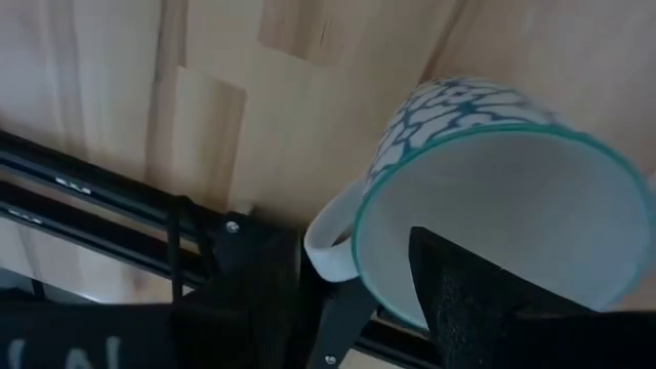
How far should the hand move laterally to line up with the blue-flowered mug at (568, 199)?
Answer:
0.075 meters to the right
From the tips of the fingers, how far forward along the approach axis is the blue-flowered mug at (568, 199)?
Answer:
0.014 meters
